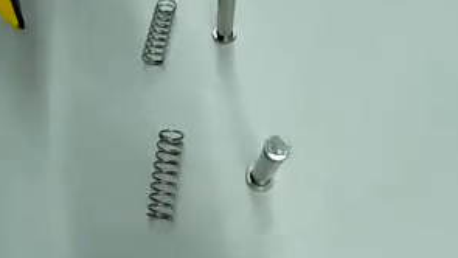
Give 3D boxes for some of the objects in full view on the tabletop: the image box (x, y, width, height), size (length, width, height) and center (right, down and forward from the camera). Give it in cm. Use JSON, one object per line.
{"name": "silver metal pin", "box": [247, 135, 43, 56], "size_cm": [1.3, 1.2, 5.9], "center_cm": [1.9, 2.1, 16.7]}

